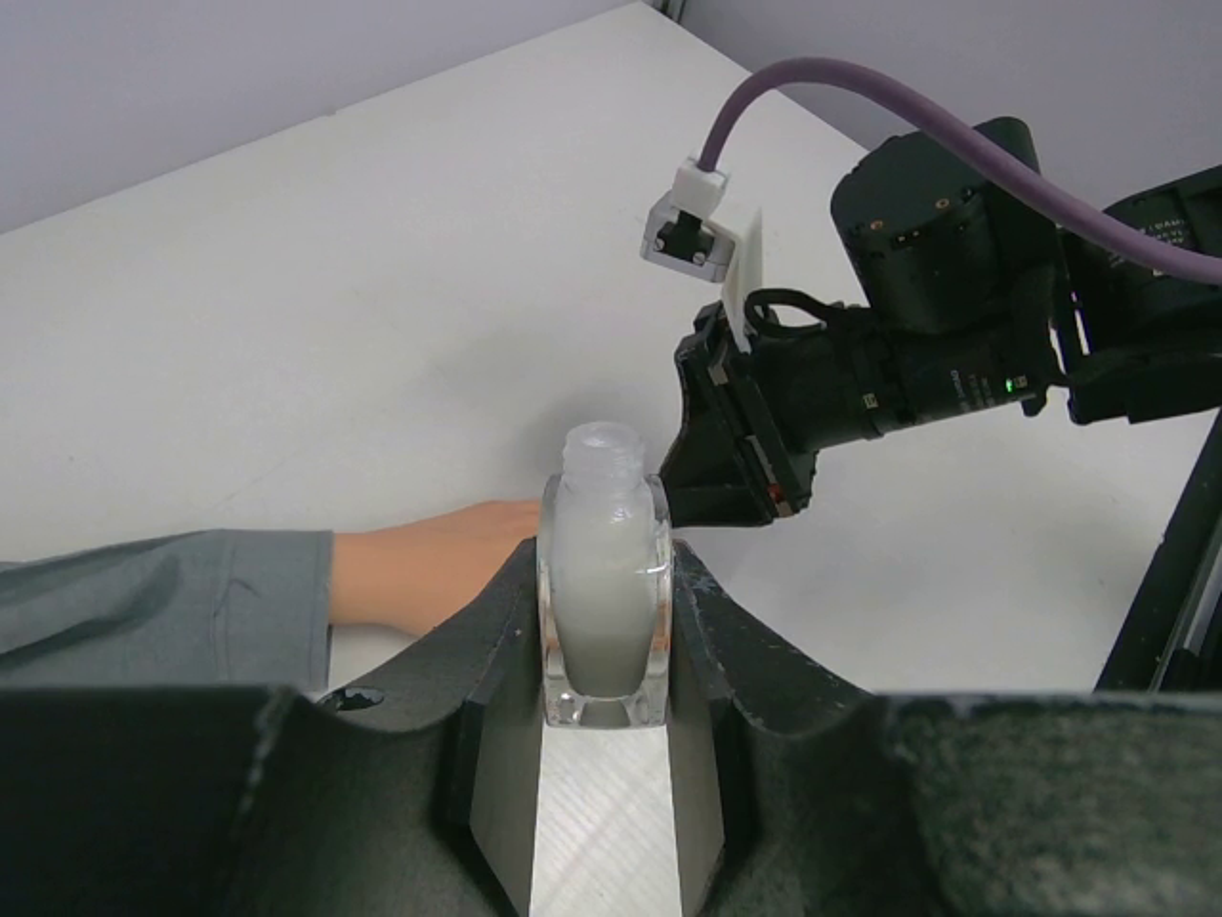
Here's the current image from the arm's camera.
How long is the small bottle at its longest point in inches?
Around 2 inches.
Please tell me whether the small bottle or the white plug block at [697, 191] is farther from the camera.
The white plug block.
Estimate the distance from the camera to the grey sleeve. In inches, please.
Around 13 inches.
